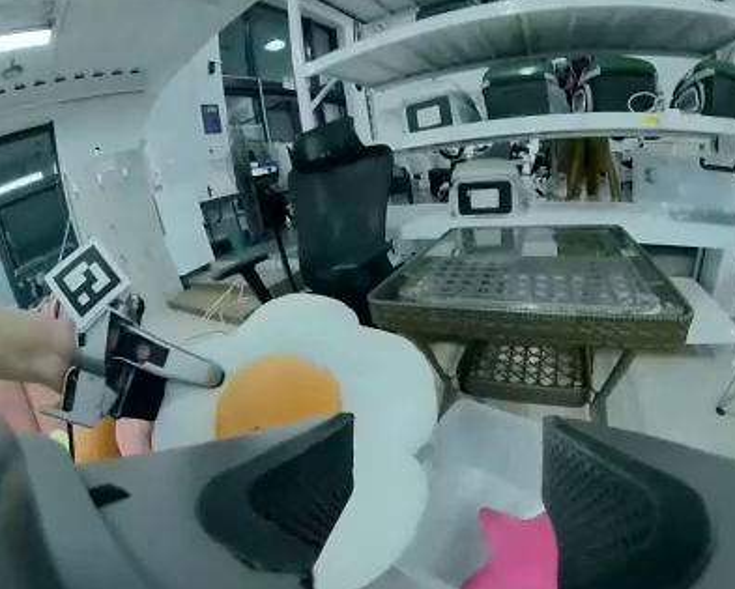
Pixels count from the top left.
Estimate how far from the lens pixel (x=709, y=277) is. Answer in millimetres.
Around 788 millimetres.
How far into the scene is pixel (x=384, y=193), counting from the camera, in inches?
Maybe 40.2 inches.
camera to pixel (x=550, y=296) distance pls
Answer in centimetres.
Its depth is about 42.4 centimetres.
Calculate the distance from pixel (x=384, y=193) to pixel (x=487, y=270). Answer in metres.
0.574 metres or so.
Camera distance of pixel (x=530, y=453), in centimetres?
About 62.0 centimetres from the camera.
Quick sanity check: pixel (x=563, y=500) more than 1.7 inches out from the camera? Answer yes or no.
yes
